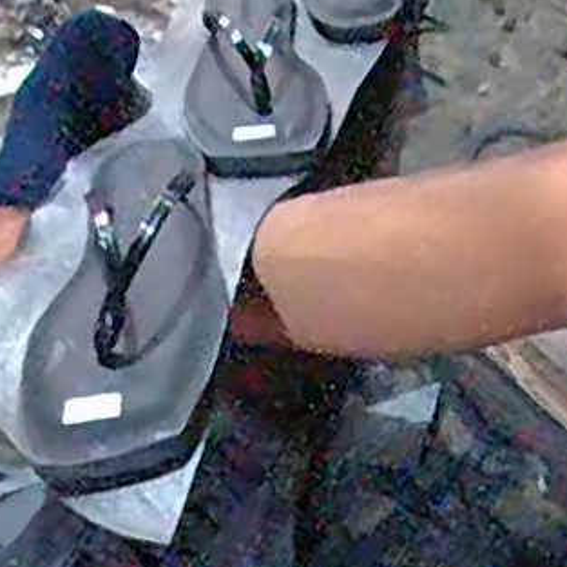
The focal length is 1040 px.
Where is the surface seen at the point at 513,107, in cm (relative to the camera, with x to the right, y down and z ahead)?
(17.0, -13.0, 76.2)

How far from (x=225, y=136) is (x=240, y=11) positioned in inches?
6.25

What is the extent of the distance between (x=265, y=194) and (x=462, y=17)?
1.038 feet

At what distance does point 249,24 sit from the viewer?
723 mm

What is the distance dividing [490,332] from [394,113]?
272 millimetres

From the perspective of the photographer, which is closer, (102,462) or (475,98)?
(102,462)

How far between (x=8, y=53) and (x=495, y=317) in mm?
477

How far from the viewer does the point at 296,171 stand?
23.33 inches

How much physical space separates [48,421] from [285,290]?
0.144 m

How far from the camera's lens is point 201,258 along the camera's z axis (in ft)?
1.688

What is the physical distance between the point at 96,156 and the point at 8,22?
0.243 m

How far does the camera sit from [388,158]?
2.361 ft

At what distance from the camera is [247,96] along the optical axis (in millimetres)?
647

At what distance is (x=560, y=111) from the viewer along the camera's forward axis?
0.763 m

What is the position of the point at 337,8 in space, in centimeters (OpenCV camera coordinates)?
(4.0, -20.3, 76.0)

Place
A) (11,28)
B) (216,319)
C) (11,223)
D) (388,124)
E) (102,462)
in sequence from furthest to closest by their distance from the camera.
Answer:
(11,28)
(388,124)
(11,223)
(216,319)
(102,462)

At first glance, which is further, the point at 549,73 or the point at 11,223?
the point at 549,73

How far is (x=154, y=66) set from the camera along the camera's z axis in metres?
0.735

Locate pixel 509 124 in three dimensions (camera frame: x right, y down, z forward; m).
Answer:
(0.165, -0.116, 0.752)

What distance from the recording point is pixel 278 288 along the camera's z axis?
20.98 inches

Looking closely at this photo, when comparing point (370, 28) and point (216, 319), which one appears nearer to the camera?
point (216, 319)

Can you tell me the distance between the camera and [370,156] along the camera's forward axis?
0.703 metres

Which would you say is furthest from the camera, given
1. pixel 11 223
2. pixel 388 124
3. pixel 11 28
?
pixel 11 28
